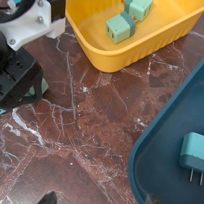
Let me know the depth of the point at (198, 143).
a: 20.8 centimeters b: 100.3 centimeters c: 45.6 centimeters
a: 20.8 centimeters
How much distance separates the camera from the point at (156, 57)?
a: 30.3 centimeters b: 50.7 centimeters
a: 30.3 centimeters
From the camera, how far is the point at (66, 122)?
a: 53.5 centimeters b: 12.5 centimeters c: 25.9 centimeters
c: 25.9 centimeters
The point at (69, 138) closer than 34 centimeters to the lens?
a: No b: Yes
b: Yes
How far is the point at (66, 122) away from the point at (156, 57)?
a: 39.5 centimeters b: 76.4 centimeters c: 20.4 centimeters
c: 20.4 centimeters
Please report the distance between the lens and the point at (87, 107).
a: 48.1 centimeters b: 15.0 centimeters c: 26.8 centimeters
c: 26.8 centimeters
